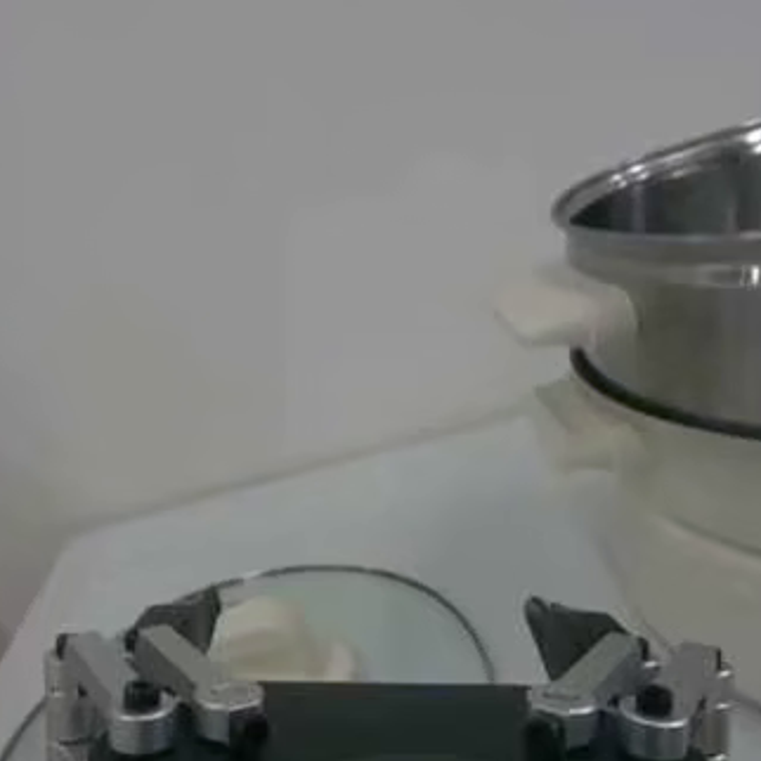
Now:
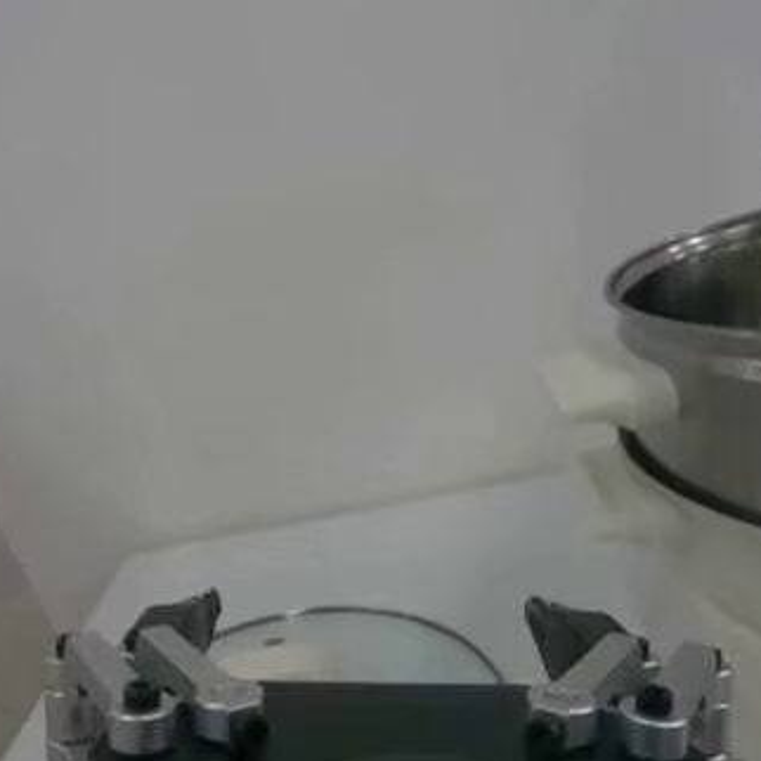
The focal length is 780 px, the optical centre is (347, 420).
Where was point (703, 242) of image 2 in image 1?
[644, 170]
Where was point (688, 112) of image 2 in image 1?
[612, 49]
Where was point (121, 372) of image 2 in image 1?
[47, 343]
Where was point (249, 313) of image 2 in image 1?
[179, 274]
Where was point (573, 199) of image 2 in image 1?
[502, 142]
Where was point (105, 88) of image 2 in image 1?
[8, 39]
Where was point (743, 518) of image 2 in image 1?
[703, 428]
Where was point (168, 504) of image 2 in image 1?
[106, 479]
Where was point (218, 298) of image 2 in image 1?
[145, 260]
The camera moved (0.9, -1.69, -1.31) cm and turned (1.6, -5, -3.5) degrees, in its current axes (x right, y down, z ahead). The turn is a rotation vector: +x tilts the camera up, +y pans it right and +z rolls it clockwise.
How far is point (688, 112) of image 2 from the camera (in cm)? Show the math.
In image 1: (612, 49)
Lens distortion: small
Without the rotation = (612, 49) rotated by (-1.6, 5, 3.5) degrees = (709, 82)
Parallax in y = 82 - 112 = -30 px
Pixels from centre = 82 - 420 = -338 px
Depth = (focal length × move down - pixels from centre × move ahead) / parallax = (780 × (-1.69) - (-338) × (-1.31)) / (-30) = (-1318.2 - 442.78) / (-30) = -1760.98 / (-30) = 58.7 cm
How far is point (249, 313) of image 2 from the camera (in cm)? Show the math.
In image 1: (179, 274)
Lens distortion: small
Without the rotation = (179, 274) rotated by (-1.6, 5, 3.5) degrees = (258, 291)
Parallax in y = 291 - 313 = -22 px
Pixels from centre = 291 - 420 = -129 px
Depth = (focal length × move down - pixels from centre × move ahead) / parallax = (780 × (-1.69) - (-129) × (-1.31)) / (-22) = (-1318.2 - 168.99) / (-22) = -1487.19 / (-22) = 67.6 cm
